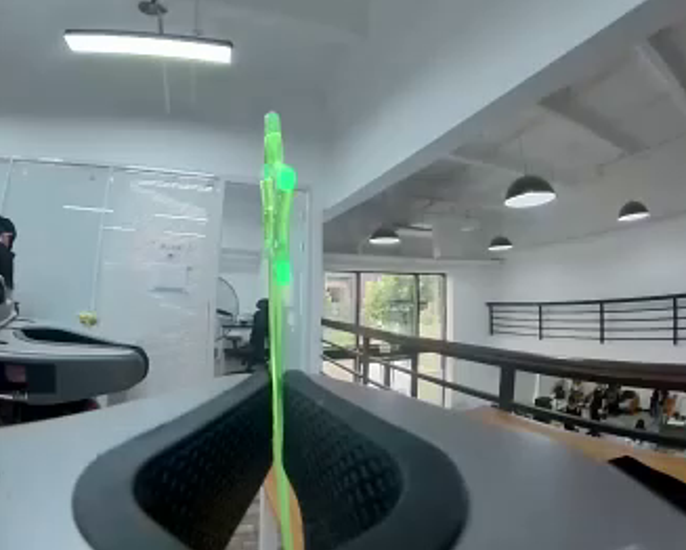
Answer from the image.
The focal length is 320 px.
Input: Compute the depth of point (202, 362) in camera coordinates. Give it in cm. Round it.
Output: 277 centimeters
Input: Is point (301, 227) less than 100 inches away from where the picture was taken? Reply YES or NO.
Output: NO
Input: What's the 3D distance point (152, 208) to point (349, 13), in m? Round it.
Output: 2.66 meters
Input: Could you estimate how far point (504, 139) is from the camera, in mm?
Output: 4497 millimeters
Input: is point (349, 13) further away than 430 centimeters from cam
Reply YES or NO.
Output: NO
